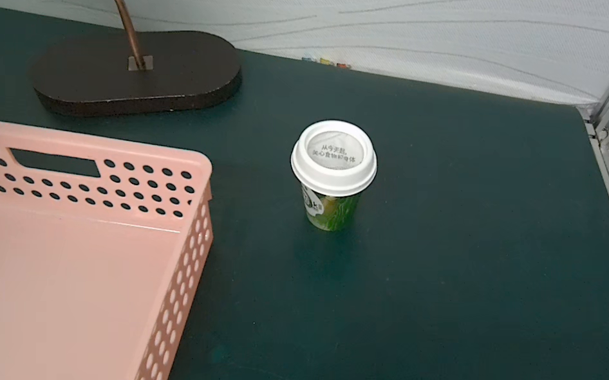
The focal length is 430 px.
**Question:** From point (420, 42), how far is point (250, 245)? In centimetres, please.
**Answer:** approximately 33.9 centimetres

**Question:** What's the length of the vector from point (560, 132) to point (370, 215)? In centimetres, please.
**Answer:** approximately 30.0 centimetres

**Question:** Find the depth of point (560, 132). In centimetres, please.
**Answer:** approximately 54.4 centimetres

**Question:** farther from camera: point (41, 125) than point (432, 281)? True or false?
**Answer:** true

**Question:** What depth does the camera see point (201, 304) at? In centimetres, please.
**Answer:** approximately 36.4 centimetres

